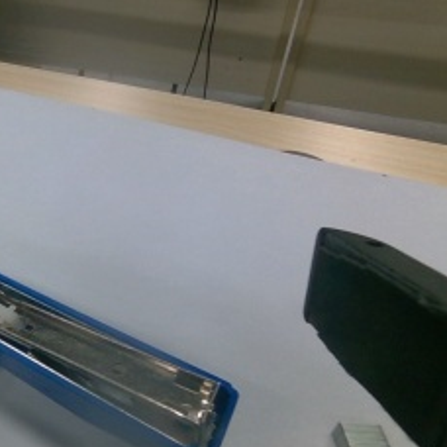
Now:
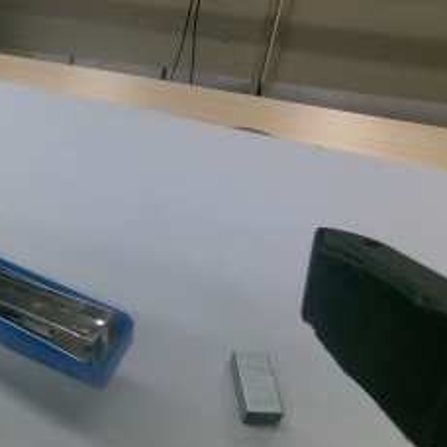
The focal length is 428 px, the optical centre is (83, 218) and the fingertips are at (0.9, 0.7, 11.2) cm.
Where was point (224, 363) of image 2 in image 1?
[326, 435]
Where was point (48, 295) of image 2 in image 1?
[130, 356]
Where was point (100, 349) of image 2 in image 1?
[203, 430]
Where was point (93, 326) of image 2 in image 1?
[194, 401]
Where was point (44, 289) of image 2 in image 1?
[124, 347]
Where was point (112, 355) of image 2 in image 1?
[216, 437]
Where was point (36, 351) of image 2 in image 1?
[116, 425]
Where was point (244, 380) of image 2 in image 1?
out of view
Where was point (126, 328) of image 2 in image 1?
[229, 401]
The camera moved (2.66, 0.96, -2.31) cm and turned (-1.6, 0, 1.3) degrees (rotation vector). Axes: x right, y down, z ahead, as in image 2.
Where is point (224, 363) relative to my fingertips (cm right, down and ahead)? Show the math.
Match in image 1: (326, 435)
Lens distortion: small
Corrected for the turn = (326, 435) rotated by (1.6, 0, -1.3) degrees = (327, 415)
Shift in x = 327 - 224 = 103 px
Pixels from centre = 327 - 83 = 244 px
Depth = (focal length * move right - pixels from centre * move ahead) / shift = (428 * 2.66 - 244 * (-2.31)) / 103 = (1138.48 - (-563.64)) / 103 = 1702.12 / 103 = 16.5 cm
Right of the camera = (x - centre x) * depth / focal length = (224 - 83) * 16.5 / 428 = 5.4 cm
Down from the camera = (y - centre y) * depth / focal length = (363 - 218) * 16.5 / 428 = 5.6 cm
Offset = (right, down, depth) - fingertips = (5.4, 5.6, 16.5) - (0.9, 0.7, 11.2) = (4.5, 4.9, 5.3) cm
Between the fingers? no
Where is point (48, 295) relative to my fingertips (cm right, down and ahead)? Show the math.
Match in image 1: (130, 356)
Lens distortion: small
Corrected for the turn = (130, 356) rotated by (1.6, 0, -1.3) degrees = (133, 342)
Shift in x = 133 - 48 = 85 px
Pixels from centre = 133 - 83 = 50 px
Depth = (focal length * move right - pixels from centre * move ahead) / shift = (428 * 2.66 - 50 * (-2.31)) / 85 = (1138.48 - (-115.5)) / 85 = 1253.98 / 85 = 14.8 cm
Right of the camera = (x - centre x) * depth / focal length = (48 - 83) * 14.8 / 428 = -1.2 cm
Down from the camera = (y - centre y) * depth / focal length = (295 - 218) * 14.8 / 428 = 2.7 cm
Offset = (right, down, depth) - fingertips = (-1.2, 2.7, 14.8) - (0.9, 0.7, 11.2) = (-2.1, 2.0, 3.6) cm
Between the fingers? no
